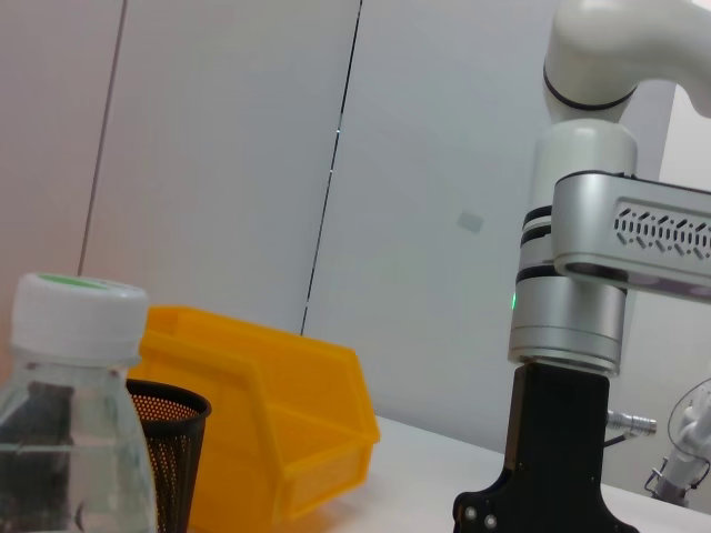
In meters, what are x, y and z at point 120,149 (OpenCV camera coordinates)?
(-0.185, -0.098, 0.553)

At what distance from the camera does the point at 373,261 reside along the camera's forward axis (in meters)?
0.869

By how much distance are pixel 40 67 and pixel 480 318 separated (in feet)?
1.807

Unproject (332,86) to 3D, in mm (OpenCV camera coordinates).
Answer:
(-20, -232, 858)

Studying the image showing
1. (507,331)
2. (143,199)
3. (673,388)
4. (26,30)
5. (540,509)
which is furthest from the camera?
(673,388)

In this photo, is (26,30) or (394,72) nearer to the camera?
(26,30)

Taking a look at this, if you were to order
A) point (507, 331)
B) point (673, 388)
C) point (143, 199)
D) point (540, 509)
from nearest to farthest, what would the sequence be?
point (540, 509) → point (143, 199) → point (507, 331) → point (673, 388)

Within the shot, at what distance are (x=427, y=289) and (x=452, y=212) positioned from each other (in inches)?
3.96

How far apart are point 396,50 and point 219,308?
40.5cm

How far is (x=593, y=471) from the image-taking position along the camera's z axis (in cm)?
36.5

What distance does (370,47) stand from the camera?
0.878 meters

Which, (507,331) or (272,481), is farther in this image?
(507,331)

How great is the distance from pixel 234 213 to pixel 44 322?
0.557 meters

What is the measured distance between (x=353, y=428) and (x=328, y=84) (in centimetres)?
48.4

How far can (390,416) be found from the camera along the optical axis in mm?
856

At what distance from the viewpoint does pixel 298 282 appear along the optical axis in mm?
872

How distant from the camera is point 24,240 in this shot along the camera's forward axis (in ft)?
1.597

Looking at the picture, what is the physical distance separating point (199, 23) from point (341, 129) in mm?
304

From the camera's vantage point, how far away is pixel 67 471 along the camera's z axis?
0.164 m

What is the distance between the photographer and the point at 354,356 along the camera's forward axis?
0.527 metres

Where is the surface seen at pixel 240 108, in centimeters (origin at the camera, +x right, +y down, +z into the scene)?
(-10.9, -16.4, 69.0)

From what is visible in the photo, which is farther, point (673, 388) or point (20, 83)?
point (673, 388)

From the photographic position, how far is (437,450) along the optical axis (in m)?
0.730
